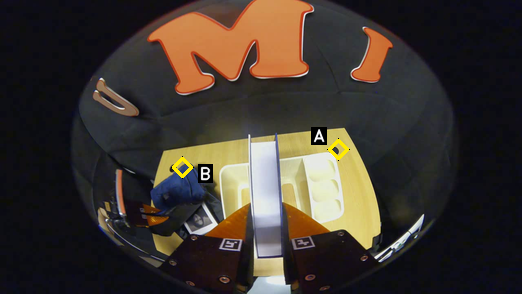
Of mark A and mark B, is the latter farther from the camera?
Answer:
no
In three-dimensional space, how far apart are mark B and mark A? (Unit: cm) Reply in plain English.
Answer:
Taking depth into account, mark B and mark A are 70.6 centimeters apart.
